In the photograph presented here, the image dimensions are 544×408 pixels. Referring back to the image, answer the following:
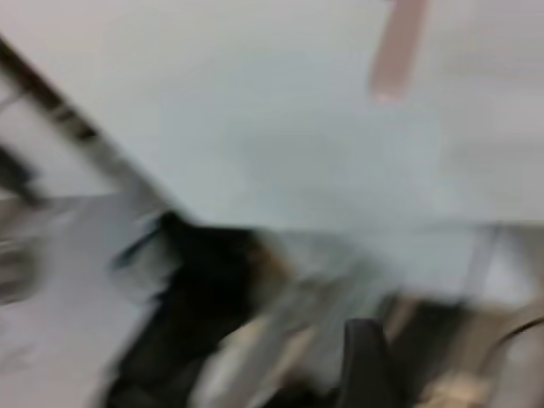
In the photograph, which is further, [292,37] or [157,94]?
[157,94]

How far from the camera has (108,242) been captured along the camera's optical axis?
1888 mm

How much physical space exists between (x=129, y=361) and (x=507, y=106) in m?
1.035

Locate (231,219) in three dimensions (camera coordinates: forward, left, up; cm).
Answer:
(71.6, 5.4, -2.1)

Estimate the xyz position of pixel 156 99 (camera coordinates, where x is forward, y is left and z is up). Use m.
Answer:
(0.581, 0.126, 0.114)

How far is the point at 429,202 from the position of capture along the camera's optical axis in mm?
450

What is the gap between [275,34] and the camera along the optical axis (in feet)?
1.303

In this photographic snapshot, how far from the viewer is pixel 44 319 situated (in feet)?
5.796

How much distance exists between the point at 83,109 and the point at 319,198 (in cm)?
35.6

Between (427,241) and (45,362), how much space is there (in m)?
1.463

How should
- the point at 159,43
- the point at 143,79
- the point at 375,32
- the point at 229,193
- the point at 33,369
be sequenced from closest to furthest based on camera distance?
the point at 375,32, the point at 159,43, the point at 143,79, the point at 229,193, the point at 33,369

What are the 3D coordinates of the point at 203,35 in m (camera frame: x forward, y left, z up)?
(0.448, 0.057, 0.141)

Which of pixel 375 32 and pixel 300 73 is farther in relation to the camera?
pixel 300 73

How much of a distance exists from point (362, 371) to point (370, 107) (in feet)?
1.065

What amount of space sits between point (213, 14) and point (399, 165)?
0.190m

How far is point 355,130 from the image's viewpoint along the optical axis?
1.415 feet

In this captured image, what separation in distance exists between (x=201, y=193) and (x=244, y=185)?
108mm

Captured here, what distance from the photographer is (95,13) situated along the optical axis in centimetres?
52.1

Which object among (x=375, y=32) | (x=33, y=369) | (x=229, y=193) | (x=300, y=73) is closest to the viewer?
(x=375, y=32)

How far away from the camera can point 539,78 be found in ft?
1.025

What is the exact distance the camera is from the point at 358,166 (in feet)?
1.527

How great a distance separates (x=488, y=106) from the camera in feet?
1.139

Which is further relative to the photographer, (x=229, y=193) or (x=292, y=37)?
(x=229, y=193)
